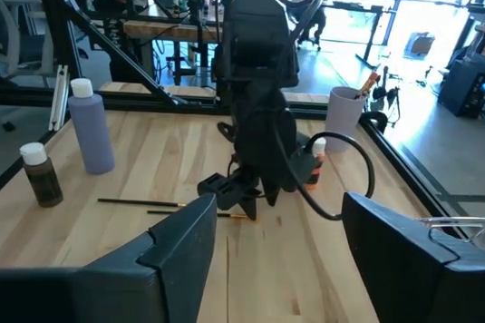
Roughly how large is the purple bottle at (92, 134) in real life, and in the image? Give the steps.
Real span ~ 16.6 cm
Edge pixels: (79, 78), (101, 173)
Span in the image = sqrt((101 - 79)**2 + (173 - 78)**2) = 98 px
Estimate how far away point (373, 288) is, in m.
0.09
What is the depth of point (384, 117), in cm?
77.7
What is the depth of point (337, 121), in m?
0.63
